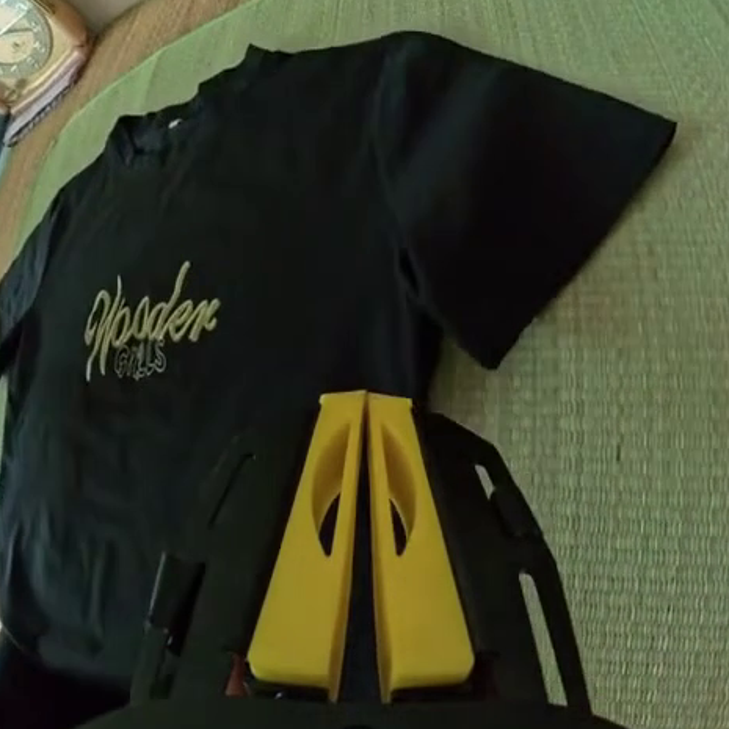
Prompt: Could you estimate how far point column 485, row 129 is from the camera in cm? No need to be exact. Format: JSON
Response: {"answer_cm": 30}

Prompt: Could you estimate how far point column 63, row 461 is from the camera in cm? No need to be exact. Format: JSON
Response: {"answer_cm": 43}

Prompt: Could you estimate how far point column 289, row 594 is from the camera in cm? No need to be exact. Format: JSON
Response: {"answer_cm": 7}

Prompt: Could you estimate how far point column 220, row 621 is from the camera in cm? No need to be exact. Format: JSON
Response: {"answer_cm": 6}

Prompt: Could you estimate how far point column 626, row 361 is from the camera in cm? No need to be exact. Format: JSON
Response: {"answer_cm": 24}

Prompt: Could you estimate how far point column 185, row 61 is from the camera in cm? No need to be exact. Format: JSON
Response: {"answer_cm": 53}

Prompt: please estimate depth for point column 41, row 420
(in cm) No need to be exact. Format: JSON
Response: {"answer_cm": 47}

